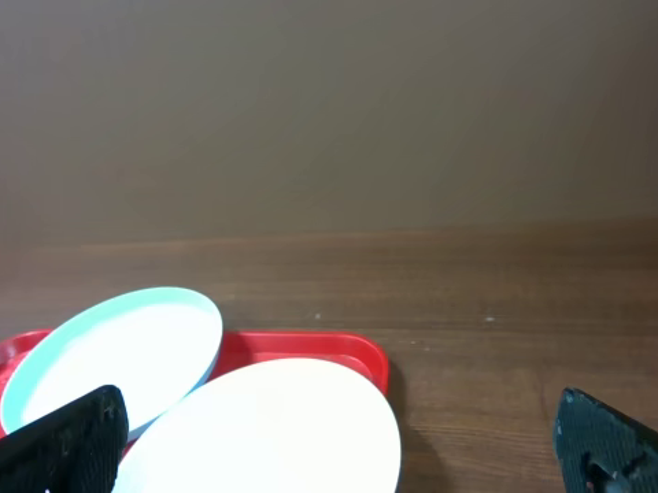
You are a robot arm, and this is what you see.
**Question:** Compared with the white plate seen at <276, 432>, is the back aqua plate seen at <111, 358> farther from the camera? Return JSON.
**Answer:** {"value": true}

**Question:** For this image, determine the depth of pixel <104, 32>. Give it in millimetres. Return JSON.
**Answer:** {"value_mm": 571}

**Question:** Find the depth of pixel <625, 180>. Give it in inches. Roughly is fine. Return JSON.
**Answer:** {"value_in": 21}

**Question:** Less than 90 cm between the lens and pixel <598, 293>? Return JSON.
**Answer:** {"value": true}

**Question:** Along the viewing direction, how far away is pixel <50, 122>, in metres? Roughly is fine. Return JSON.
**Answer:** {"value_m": 0.65}

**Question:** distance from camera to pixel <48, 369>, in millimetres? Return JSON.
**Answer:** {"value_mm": 409}

